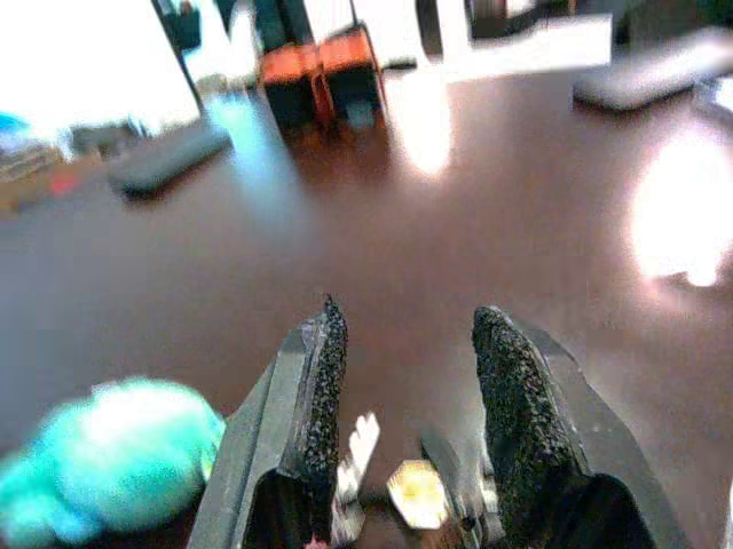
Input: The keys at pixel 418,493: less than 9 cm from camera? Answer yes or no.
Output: No
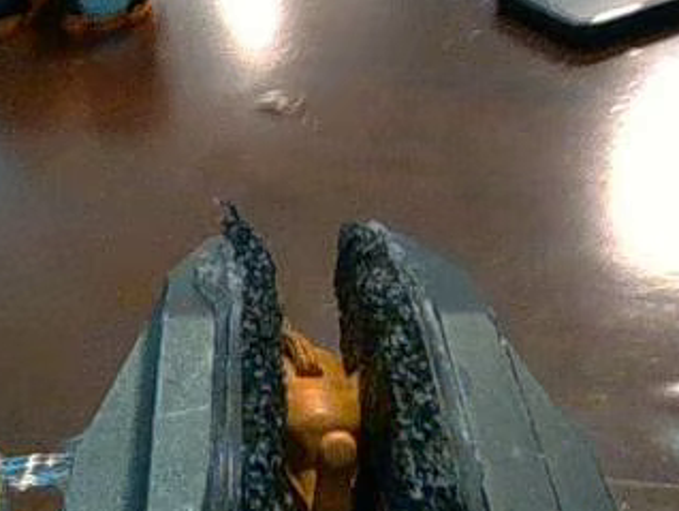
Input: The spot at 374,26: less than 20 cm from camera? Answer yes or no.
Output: No
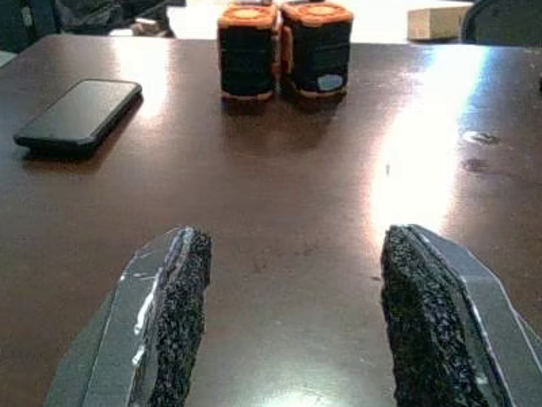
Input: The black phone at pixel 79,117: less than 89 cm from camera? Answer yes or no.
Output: Yes
